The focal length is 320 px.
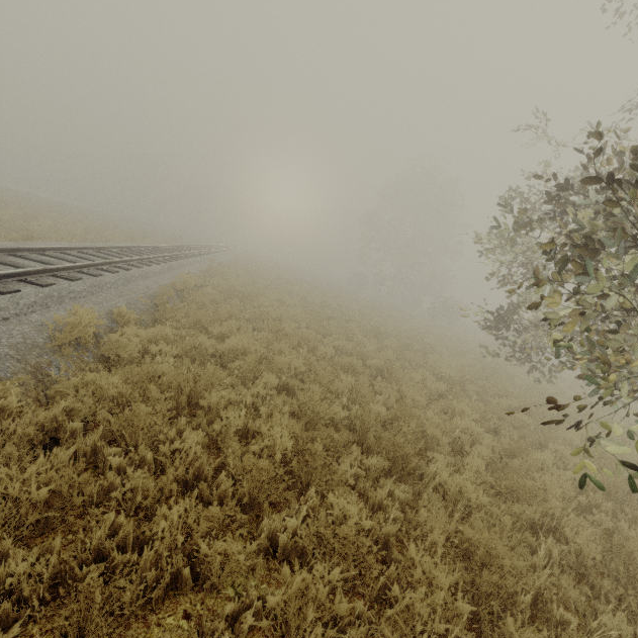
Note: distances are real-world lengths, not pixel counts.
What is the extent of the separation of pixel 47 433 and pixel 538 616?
5796 millimetres

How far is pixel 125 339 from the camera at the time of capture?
5.74m

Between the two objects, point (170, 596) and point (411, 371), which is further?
point (411, 371)

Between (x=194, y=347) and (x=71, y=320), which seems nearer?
(x=71, y=320)

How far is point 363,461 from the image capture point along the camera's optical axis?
15.7 ft

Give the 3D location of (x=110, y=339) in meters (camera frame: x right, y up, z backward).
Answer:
(-3.79, -0.37, -5.92)

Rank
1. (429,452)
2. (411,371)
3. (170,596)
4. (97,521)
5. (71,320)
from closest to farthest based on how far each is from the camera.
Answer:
(170,596)
(97,521)
(71,320)
(429,452)
(411,371)

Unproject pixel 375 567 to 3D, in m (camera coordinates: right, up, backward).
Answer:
(0.54, -2.36, -3.07)

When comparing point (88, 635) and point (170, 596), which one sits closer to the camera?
point (88, 635)

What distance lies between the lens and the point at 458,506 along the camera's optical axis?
4169mm

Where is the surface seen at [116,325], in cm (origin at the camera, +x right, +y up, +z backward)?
(-424, -13, -681)

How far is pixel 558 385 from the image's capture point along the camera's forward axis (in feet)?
50.5

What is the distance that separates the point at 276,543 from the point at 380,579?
1063mm

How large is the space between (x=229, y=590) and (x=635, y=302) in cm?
635

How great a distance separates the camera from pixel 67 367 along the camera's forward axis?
4899 millimetres

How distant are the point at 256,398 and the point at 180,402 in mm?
1345

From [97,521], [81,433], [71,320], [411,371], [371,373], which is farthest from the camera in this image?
[411,371]

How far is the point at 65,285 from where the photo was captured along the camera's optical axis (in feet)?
24.3

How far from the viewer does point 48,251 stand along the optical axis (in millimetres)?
9876

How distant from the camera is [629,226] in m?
3.90
